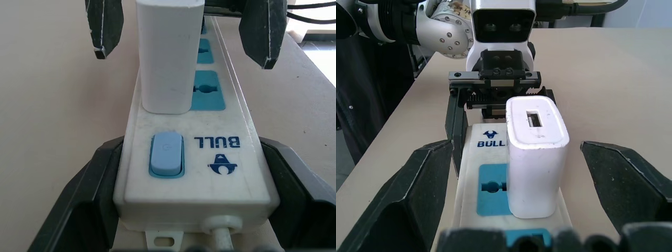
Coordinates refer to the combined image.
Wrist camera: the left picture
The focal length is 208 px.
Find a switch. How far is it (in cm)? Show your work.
Pixel: (166, 153)
Edge pixels: (150, 154), (182, 154)
Size in pixels = 182 − 150 = 32 px
Actual size ≈ 1.2 cm
Distance = focal length × actual size ÷ size in pixels = 208 × 1.2 ÷ 32 = 7.8 cm
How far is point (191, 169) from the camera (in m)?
0.077
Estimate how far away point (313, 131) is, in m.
0.129
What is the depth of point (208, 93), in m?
0.106
